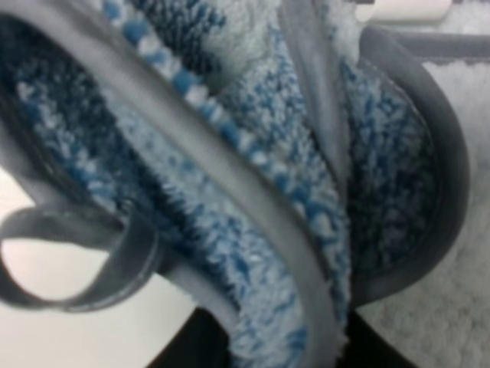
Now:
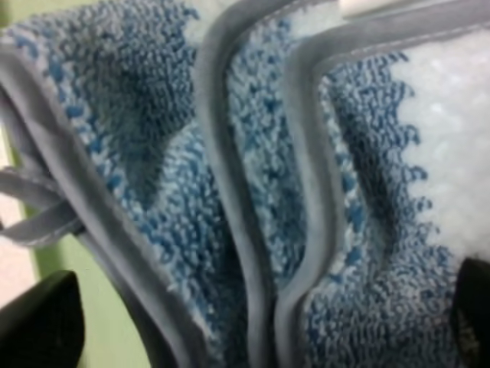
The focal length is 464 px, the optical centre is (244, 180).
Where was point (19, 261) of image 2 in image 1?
out of view
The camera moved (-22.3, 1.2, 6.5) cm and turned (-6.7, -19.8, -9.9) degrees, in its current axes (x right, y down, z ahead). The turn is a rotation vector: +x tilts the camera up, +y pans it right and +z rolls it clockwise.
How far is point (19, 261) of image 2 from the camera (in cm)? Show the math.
Same point in image 1: out of view, so can't triangulate
Estimated depth ≈ 24.3 cm
